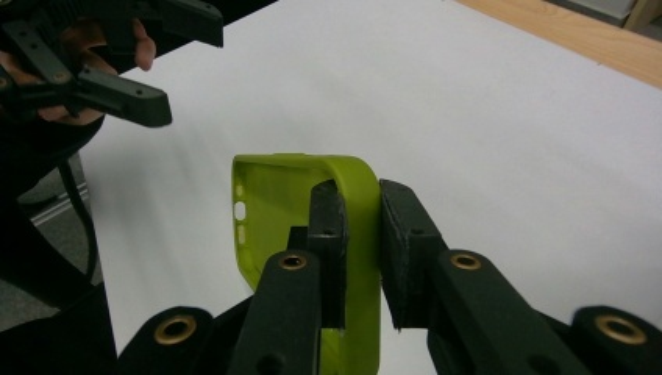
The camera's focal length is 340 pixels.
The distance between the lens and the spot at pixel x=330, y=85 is 0.390 m.
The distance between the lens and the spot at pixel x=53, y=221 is 1.317 m.
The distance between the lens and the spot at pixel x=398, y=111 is 0.346 m.
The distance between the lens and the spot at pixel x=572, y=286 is 0.222 m.
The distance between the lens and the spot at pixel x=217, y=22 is 0.211 m.
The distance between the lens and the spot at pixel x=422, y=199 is 0.281 m.
